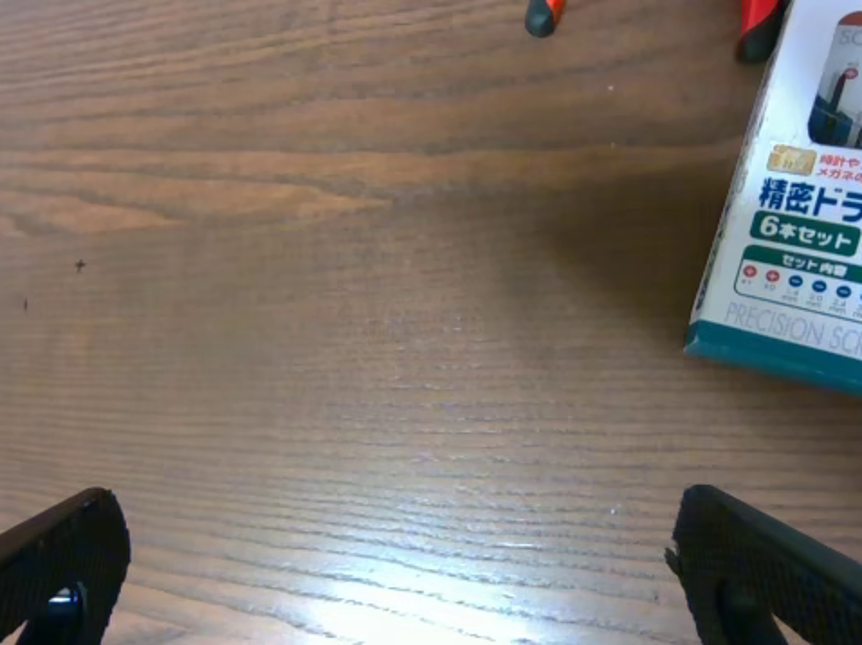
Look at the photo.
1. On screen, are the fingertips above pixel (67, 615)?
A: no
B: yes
B
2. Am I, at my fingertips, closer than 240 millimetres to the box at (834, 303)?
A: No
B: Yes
B
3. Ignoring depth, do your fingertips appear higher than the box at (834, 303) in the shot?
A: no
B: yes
A
